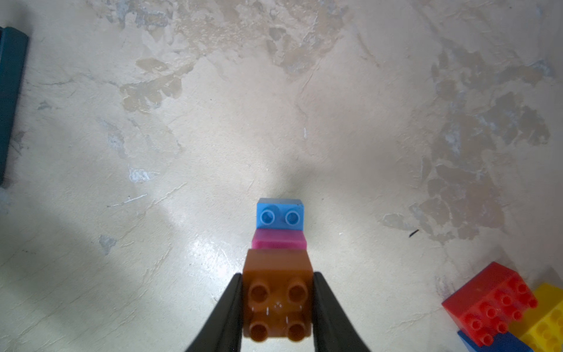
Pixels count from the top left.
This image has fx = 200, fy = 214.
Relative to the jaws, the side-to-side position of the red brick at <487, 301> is 19 cm to the right.
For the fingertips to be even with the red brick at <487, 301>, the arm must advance 5 cm.
